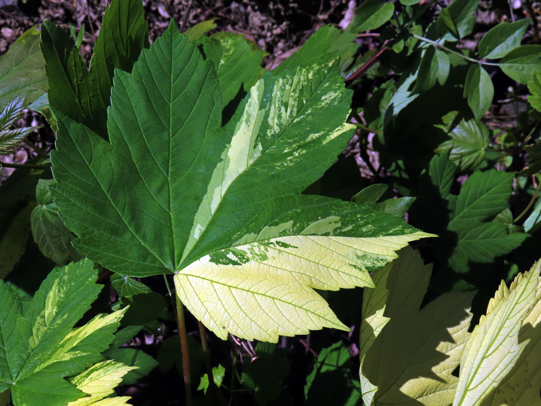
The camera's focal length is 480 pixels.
Looking at this photo, what's the depth of the shaded leaf @ column 51, row 228? Report lengths in cm. Round it. -> From the viewpoint of this photo, the shaded leaf @ column 51, row 228 is 19 cm away.
